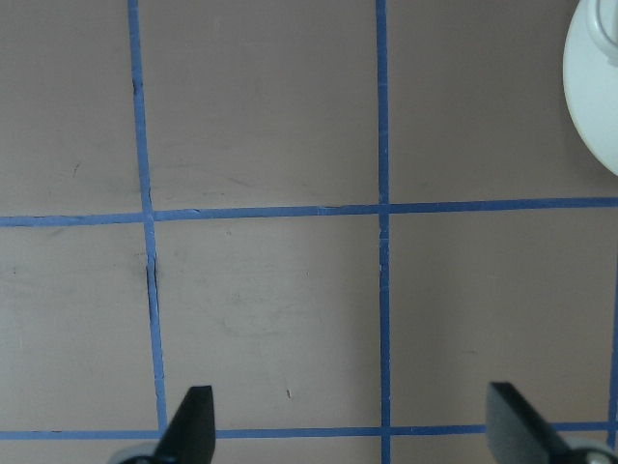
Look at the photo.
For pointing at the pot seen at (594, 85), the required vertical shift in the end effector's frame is up.
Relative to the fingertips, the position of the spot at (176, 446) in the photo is lower.
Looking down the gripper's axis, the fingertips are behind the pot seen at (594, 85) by 24.0 centimeters.
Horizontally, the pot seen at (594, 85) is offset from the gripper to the right.
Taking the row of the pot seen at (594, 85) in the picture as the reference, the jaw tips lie below it.
